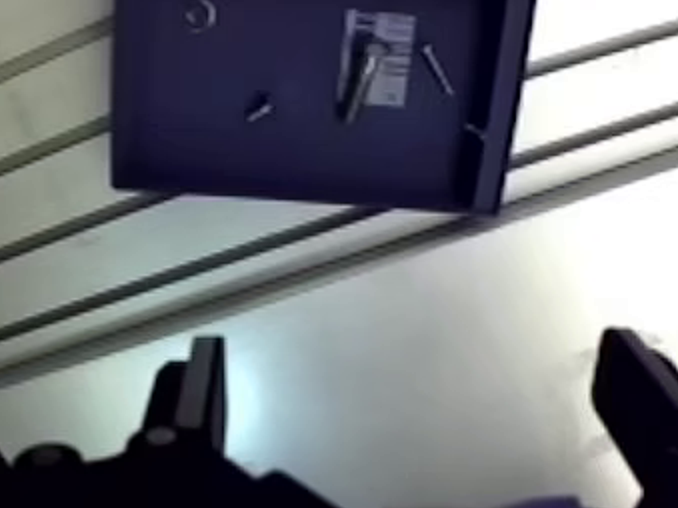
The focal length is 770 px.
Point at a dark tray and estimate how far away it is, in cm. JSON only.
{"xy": [417, 157], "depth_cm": 41.8}
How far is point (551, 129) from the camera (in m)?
0.42
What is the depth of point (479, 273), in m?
0.45
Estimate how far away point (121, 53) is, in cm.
36.8
